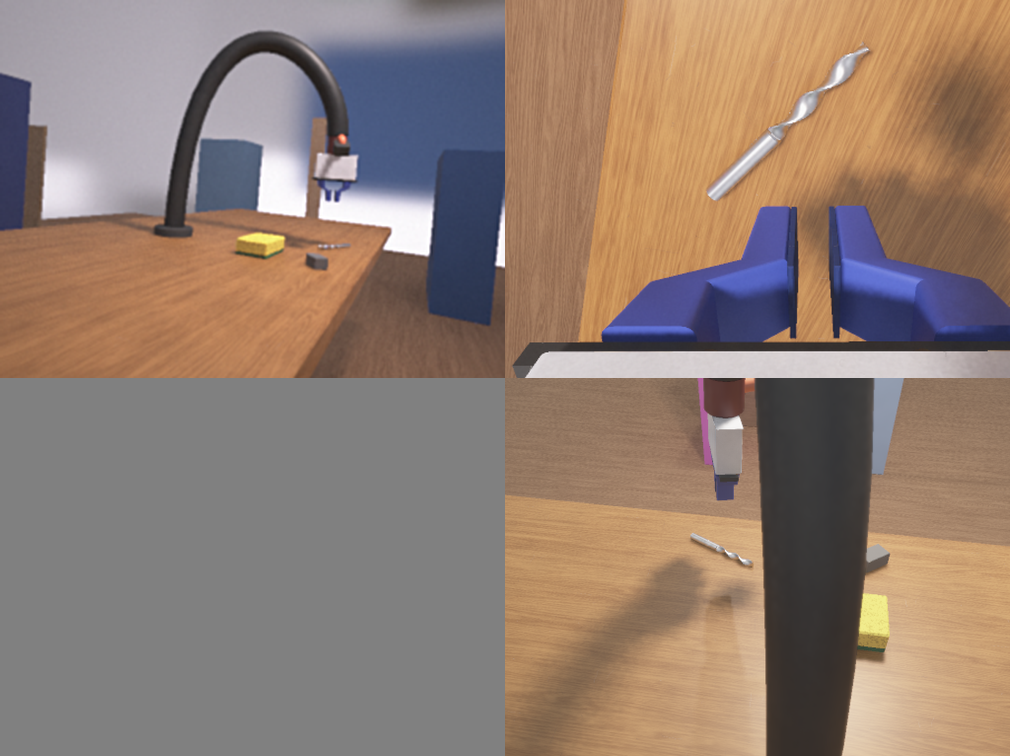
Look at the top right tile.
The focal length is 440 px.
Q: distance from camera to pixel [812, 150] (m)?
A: 0.227 m from the camera.
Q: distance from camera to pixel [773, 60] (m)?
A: 0.206 m from the camera.
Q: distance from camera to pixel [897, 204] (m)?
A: 0.237 m from the camera.
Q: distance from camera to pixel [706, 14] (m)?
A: 0.199 m from the camera.
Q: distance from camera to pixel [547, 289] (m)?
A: 1.222 m from the camera.
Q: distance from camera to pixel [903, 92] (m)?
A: 0.206 m from the camera.
